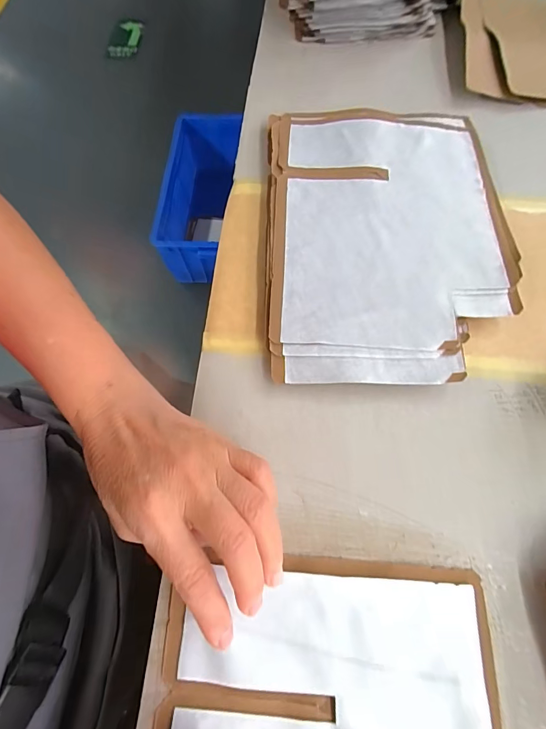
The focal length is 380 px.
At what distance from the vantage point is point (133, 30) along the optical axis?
5.222ft

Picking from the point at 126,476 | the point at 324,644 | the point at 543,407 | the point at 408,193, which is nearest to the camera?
the point at 126,476

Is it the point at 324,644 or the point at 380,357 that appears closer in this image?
the point at 324,644

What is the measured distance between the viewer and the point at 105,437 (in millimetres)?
222

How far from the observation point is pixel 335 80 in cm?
46.6

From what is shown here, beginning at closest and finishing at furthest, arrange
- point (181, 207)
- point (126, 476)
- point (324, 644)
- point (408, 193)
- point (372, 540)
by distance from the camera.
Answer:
point (126, 476), point (324, 644), point (372, 540), point (408, 193), point (181, 207)

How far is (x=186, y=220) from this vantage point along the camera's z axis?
1.184 m

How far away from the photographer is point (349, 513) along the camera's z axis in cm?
25.5

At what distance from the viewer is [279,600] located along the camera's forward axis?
0.233 metres

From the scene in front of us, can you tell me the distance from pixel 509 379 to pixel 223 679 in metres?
0.279

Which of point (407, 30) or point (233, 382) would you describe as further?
point (407, 30)

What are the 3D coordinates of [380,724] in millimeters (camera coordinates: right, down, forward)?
(60, 201, 210)

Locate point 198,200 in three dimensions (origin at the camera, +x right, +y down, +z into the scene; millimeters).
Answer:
(-272, -597, 1372)

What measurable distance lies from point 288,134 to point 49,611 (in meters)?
0.426

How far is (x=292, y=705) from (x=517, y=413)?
0.240 meters

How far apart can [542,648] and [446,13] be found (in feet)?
2.096

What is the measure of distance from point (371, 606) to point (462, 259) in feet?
0.870

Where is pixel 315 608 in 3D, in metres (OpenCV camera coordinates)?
(0.026, 0.149, 0.230)

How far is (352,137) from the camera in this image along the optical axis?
1.158 feet

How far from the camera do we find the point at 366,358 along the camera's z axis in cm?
28.2

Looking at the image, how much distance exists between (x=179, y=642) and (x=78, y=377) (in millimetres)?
172

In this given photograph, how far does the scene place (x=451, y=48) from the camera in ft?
1.443

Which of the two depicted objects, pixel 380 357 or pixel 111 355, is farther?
pixel 380 357
